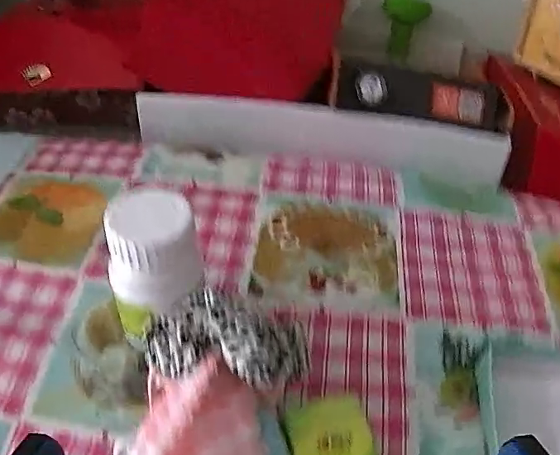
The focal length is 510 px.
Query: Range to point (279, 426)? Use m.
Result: 0.258 m.
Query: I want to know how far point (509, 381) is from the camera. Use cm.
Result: 31.1 cm.
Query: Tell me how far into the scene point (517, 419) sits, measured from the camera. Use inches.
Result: 11.4 in.
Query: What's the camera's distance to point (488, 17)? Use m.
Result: 0.697 m.
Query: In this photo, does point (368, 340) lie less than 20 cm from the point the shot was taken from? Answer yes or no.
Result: No.
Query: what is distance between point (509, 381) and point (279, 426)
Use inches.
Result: 6.6 in.
